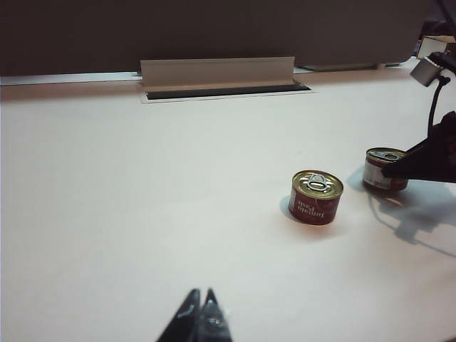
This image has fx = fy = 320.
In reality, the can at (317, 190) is 49 mm wide.
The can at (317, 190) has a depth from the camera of 338 mm.
